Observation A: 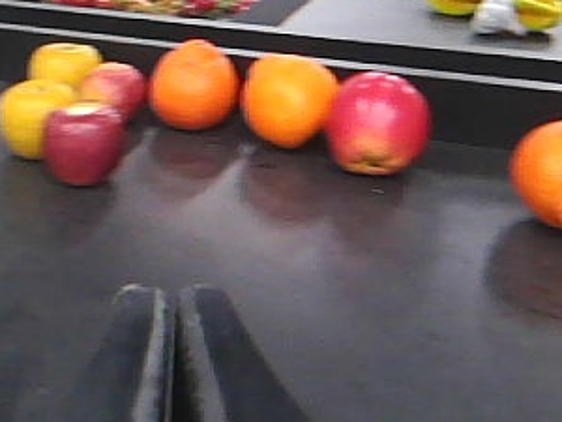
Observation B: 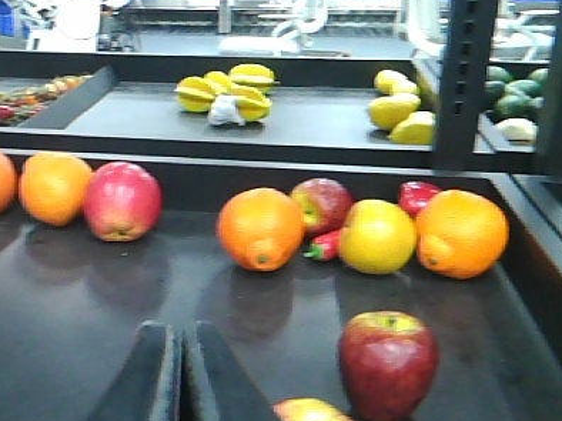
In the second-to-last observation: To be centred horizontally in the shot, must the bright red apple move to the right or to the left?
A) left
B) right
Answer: A
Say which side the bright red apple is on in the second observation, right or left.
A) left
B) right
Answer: A
